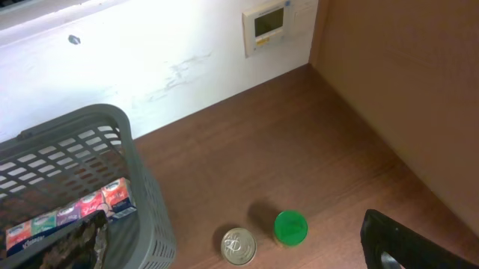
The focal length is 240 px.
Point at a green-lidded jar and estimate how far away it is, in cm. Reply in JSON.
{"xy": [290, 223], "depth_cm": 48.1}
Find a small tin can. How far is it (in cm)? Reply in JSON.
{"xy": [238, 242], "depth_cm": 51.9}
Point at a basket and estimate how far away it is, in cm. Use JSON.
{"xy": [69, 155], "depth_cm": 46.5}
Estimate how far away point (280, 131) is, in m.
0.688
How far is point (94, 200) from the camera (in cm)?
54.1
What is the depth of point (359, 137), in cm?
65.6
